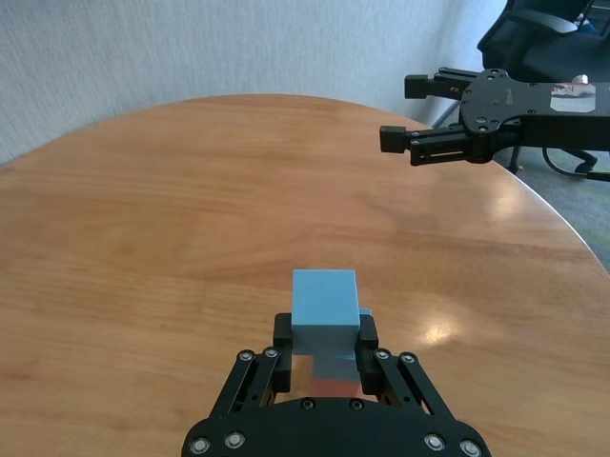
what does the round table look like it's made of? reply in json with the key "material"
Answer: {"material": "wood"}
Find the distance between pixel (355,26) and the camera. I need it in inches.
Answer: roughly 33 inches
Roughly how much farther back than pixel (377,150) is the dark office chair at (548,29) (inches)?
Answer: roughly 29 inches
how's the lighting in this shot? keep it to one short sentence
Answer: it's fairly well lit, with some shiny reflections on the tabletop.
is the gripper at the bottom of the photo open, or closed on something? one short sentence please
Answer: it looks closed around a light blue block.
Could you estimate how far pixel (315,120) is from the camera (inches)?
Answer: roughly 18 inches
